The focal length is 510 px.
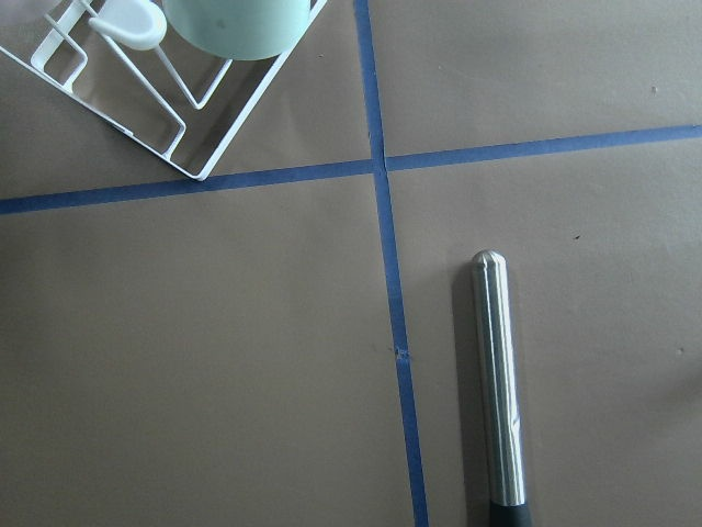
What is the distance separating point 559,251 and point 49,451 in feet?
1.233

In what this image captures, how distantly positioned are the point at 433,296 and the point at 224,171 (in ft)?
0.549

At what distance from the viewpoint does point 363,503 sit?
35.6cm

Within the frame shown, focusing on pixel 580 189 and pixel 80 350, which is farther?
pixel 580 189

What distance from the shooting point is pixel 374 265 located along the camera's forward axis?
1.160 ft

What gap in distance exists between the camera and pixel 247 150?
34.6cm

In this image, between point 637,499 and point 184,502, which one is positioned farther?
point 637,499

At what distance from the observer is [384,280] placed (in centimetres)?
35.4

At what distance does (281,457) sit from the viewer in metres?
0.352

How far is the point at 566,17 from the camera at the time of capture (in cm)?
35.9

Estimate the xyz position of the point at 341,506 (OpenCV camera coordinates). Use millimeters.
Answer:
(-7, 167, 355)

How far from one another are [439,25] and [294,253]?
0.611 ft

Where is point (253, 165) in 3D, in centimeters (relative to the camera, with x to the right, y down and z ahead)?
(-6.6, -6.9, 34.6)

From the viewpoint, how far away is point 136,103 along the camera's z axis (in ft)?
1.110

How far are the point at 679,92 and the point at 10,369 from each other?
50.3 centimetres

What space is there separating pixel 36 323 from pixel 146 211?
0.340 ft

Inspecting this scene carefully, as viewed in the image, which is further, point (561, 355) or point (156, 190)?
point (561, 355)

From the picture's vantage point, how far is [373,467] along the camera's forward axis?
0.356 m

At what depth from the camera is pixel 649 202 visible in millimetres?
367

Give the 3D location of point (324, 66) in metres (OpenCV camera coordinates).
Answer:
(-0.019, -0.136, 0.348)

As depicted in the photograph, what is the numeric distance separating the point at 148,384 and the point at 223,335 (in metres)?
0.060
